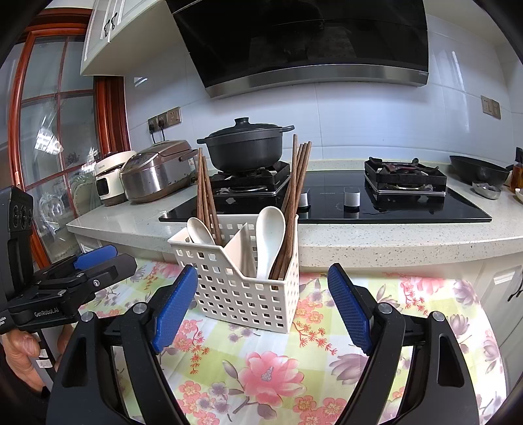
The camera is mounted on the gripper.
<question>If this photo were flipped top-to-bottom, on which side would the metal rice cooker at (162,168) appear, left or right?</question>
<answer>Left.</answer>
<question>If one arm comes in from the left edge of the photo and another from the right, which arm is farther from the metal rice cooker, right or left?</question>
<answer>Right.</answer>
